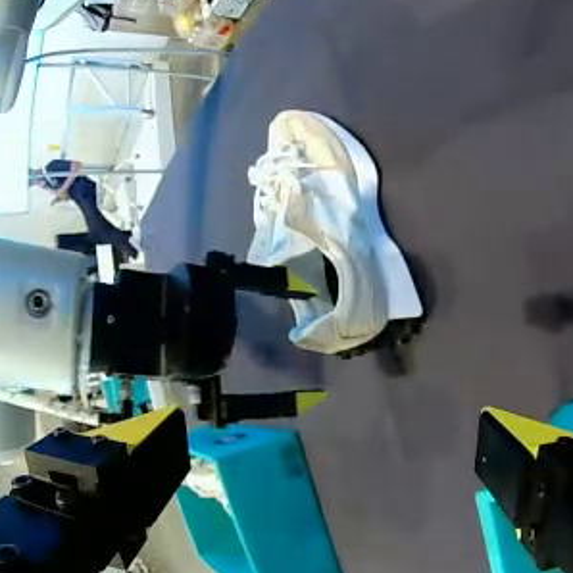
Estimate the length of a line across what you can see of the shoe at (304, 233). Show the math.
True span ≈ 13.4 cm
Opposite edges: (249, 252), (377, 210)
Span in the image = √((377 − 249)² + (252 − 210)²) = 135 px
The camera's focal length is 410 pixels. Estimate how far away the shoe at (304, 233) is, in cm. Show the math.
Depth = focal length × true span ÷ span in the image = 410 × 13.4 ÷ 135 = 40.7 cm
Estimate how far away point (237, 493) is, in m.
0.486
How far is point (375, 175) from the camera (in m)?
0.409
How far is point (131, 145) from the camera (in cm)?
371.5
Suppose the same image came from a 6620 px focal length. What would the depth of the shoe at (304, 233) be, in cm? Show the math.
Depth = focal length × true span ÷ span in the image = 6620 × 13.4 ÷ 135 = 657.1 cm
